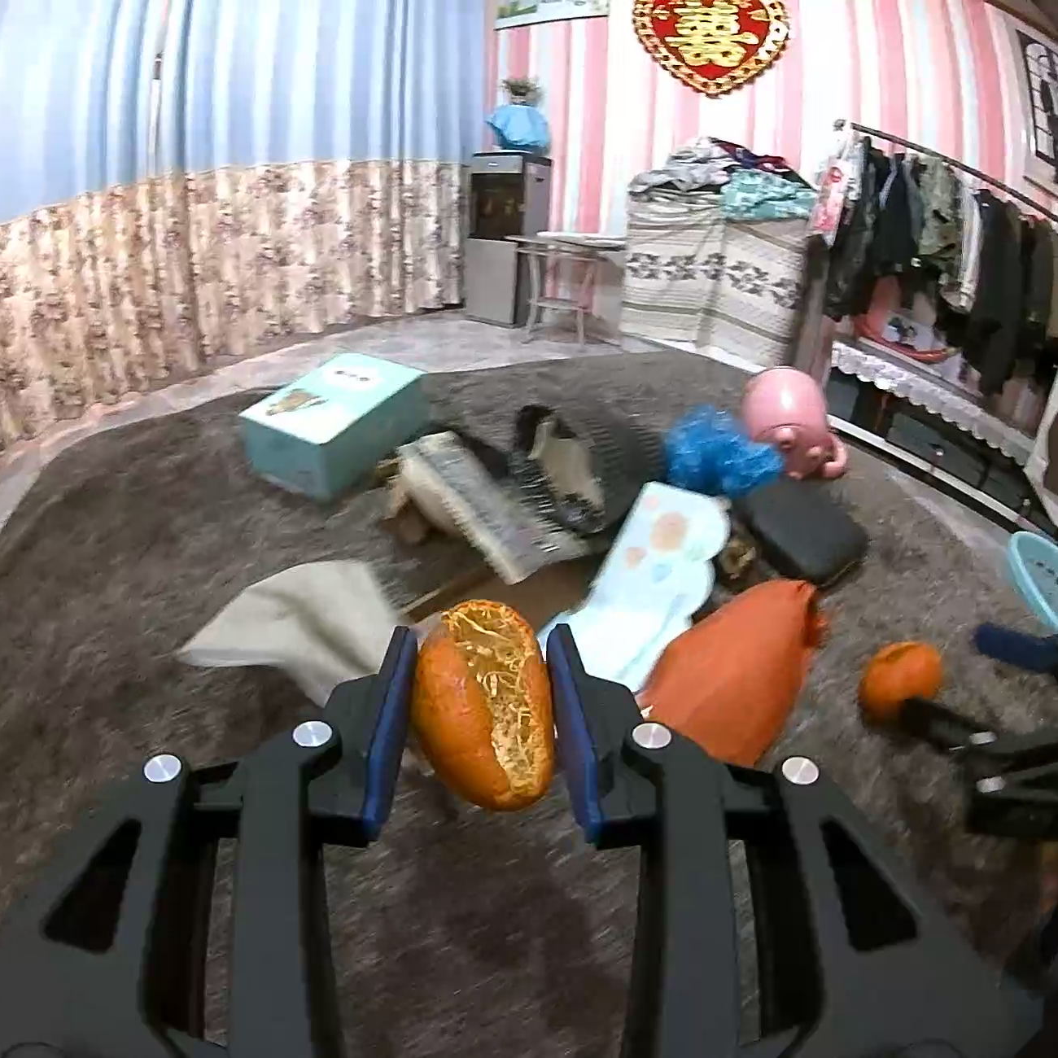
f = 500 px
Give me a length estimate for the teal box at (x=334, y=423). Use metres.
0.127 m.
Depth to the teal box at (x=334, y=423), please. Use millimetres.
281 mm.
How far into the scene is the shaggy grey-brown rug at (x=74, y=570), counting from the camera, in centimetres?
22.1 cm.
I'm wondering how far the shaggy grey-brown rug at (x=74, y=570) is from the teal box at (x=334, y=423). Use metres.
0.183 m.
